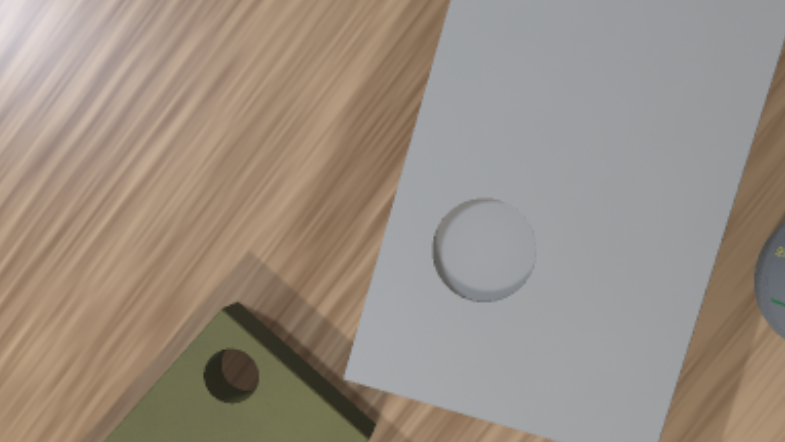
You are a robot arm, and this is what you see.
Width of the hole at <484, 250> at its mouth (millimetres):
34
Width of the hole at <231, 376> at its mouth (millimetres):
19
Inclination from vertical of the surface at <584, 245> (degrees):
90
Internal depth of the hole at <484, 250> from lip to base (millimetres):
3
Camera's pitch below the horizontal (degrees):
83
